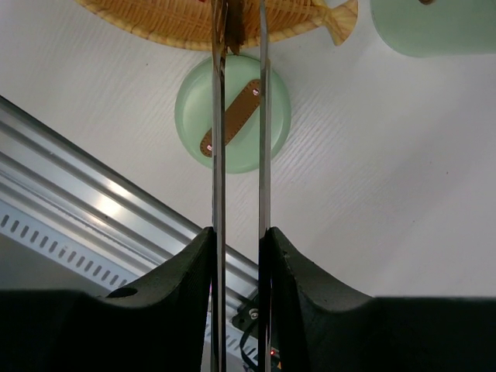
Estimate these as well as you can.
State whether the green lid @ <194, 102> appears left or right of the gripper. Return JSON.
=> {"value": "left"}
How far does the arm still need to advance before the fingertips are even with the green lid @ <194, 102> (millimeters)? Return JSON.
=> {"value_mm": 147}
